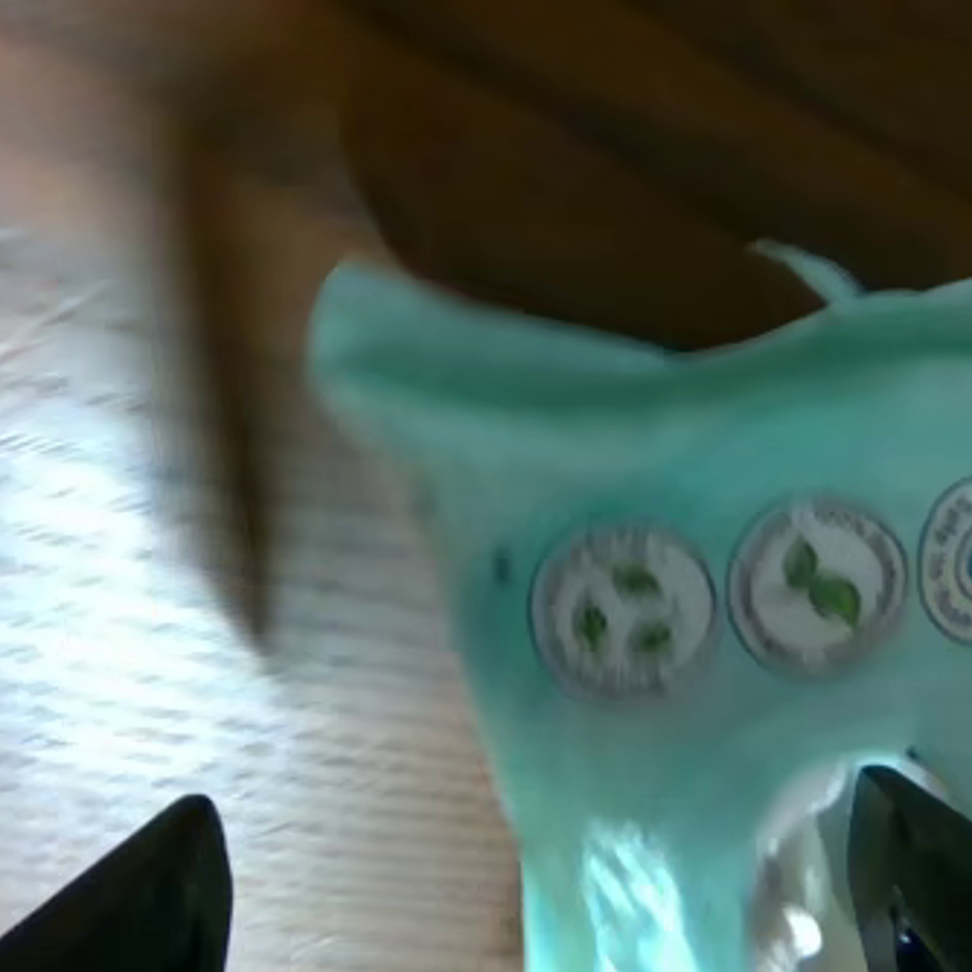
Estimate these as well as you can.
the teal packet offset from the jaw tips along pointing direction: 2.0 centimeters
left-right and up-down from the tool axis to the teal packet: Right 2.9 centimeters and up 2.5 centimeters
